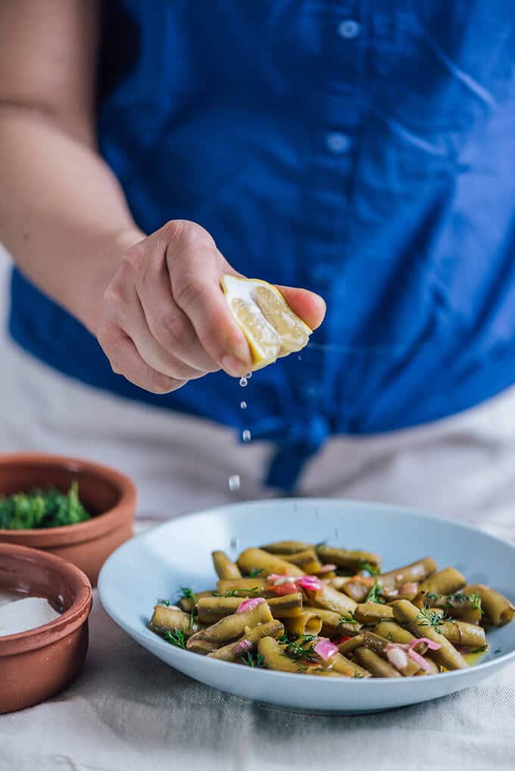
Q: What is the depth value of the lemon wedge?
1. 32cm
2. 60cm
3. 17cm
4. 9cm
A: 2
